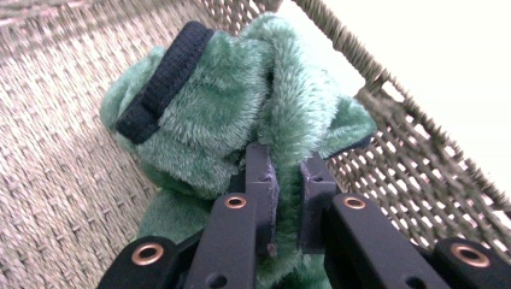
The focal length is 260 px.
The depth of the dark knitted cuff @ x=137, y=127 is 4.5 inches.
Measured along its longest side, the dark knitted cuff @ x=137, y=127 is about 2.3 inches.
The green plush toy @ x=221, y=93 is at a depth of 4.5 inches.
